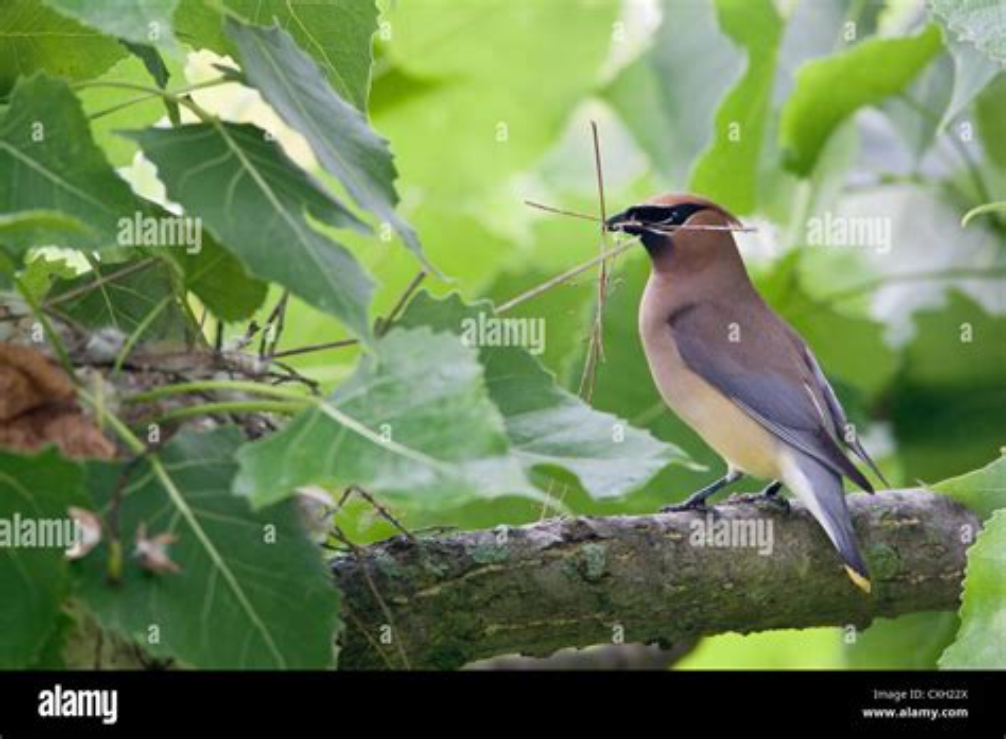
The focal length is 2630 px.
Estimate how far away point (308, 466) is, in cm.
73.5
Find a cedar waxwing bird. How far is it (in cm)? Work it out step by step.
Pixel: (741, 370)
Opposite edges: (644, 204), (869, 591)
Size in pixels = √((869 − 644)² + (591 − 204)²) = 448 px
Physical size ≈ 17.6 cm
Distance from the camera = focal length × physical size ÷ size in pixels = 2630 × 17.6 ÷ 448 = 103.3 cm
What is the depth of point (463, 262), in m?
1.291
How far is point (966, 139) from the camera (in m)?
1.222
